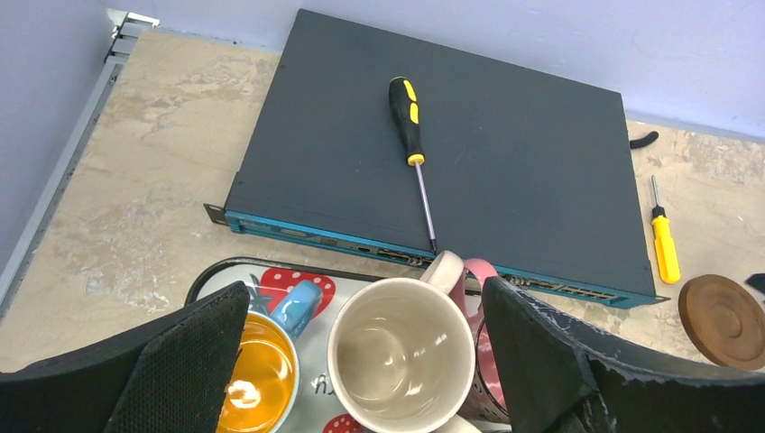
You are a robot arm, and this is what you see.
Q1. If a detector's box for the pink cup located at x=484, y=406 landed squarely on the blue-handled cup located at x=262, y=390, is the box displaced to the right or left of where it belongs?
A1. left

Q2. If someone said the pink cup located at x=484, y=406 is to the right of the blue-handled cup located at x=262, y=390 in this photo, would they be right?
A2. yes

